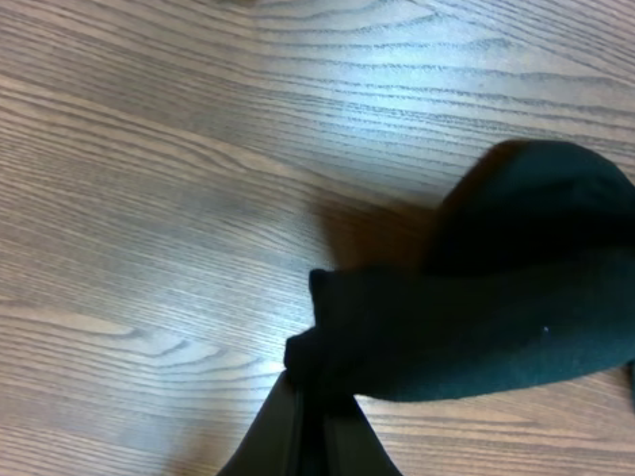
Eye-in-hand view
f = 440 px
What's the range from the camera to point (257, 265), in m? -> 0.336 meters
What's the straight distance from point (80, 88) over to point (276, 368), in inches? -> 10.0 inches
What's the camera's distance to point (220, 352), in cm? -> 35.9 centimeters
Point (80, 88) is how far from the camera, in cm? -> 28.8 centimeters
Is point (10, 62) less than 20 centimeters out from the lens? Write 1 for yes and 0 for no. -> 0
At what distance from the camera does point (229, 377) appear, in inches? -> 14.5 inches
